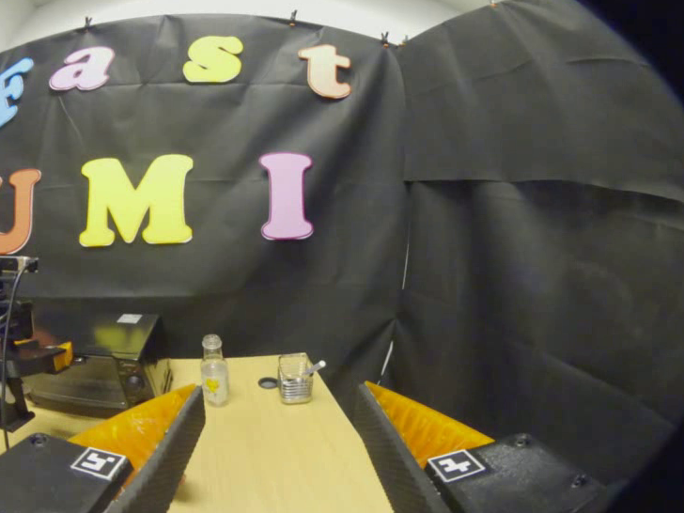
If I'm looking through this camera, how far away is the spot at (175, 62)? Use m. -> Around 0.687 m
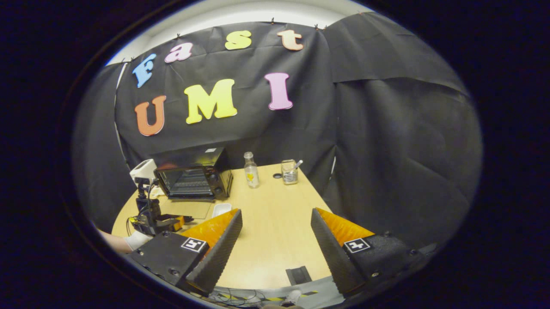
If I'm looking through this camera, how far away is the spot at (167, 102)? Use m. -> Around 0.674 m
